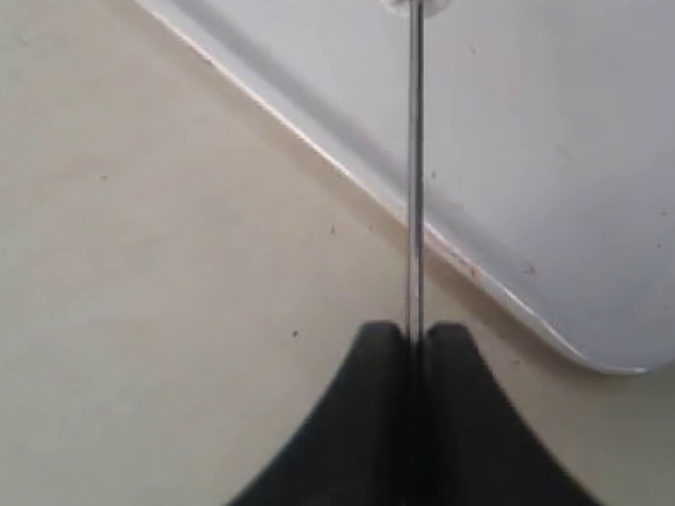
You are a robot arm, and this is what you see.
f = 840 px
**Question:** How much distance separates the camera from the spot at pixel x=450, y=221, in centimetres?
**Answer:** Roughly 23.7 cm.

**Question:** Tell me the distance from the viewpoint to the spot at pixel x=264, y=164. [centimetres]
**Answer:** Roughly 23.4 cm.

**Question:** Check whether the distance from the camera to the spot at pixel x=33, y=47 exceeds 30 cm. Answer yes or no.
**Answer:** No.

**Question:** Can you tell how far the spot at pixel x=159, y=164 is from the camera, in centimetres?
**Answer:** Roughly 22.7 cm.

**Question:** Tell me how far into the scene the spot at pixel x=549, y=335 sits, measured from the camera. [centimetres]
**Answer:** Roughly 22.8 cm.

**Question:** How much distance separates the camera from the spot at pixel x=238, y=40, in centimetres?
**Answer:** Roughly 23.9 cm.

